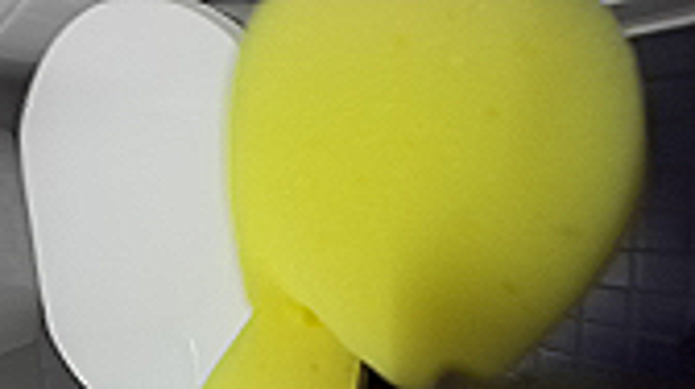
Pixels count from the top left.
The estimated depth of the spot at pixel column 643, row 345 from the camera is 440 mm.
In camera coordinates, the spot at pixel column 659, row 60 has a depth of 407 mm.
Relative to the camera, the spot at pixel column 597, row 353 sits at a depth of 475 mm.
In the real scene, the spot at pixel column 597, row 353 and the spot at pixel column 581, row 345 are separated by 20 mm, point to point.
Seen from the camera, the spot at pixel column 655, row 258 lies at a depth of 426 mm.
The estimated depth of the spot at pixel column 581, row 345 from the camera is 483 mm.
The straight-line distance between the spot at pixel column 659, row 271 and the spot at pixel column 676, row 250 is 30 mm.
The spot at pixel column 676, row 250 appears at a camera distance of 415 mm.
